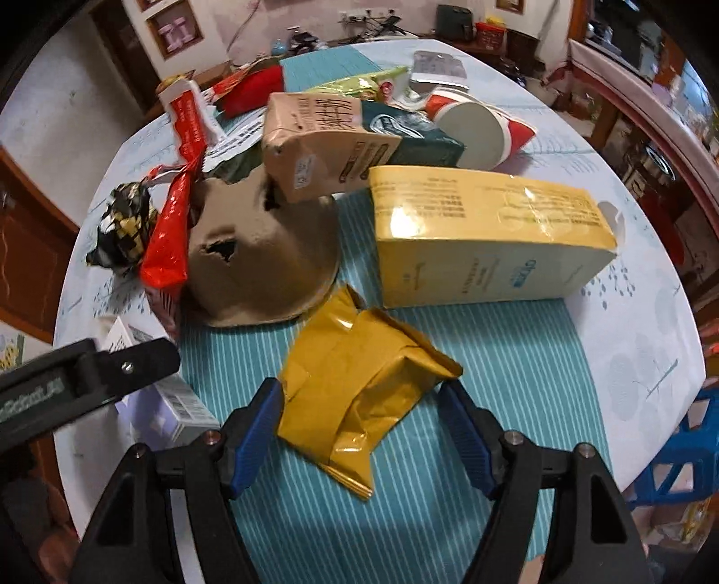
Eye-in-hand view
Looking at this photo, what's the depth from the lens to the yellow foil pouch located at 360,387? 10.1 cm
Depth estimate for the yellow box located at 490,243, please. 9.3 cm
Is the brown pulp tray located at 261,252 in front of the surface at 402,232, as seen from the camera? nope
